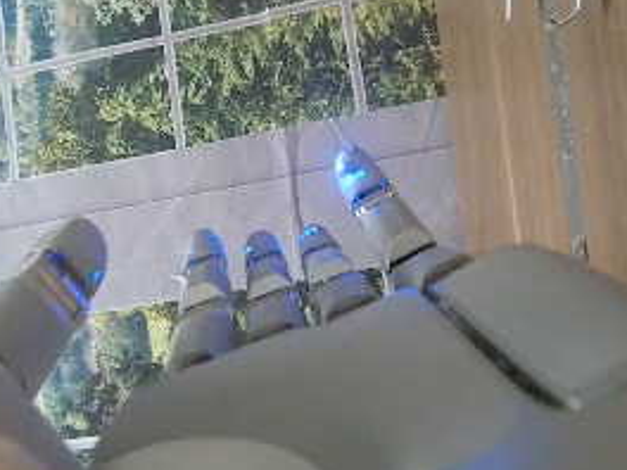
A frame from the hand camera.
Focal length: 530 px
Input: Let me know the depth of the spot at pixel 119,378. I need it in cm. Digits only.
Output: 55.1
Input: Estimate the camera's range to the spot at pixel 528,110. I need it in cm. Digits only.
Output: 33.5
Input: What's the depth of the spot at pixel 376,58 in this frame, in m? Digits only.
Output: 0.547
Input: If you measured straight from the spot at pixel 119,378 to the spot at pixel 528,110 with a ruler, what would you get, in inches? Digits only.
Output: 17.7
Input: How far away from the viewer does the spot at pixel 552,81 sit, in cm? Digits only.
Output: 29.8
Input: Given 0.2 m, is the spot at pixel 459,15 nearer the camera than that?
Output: no
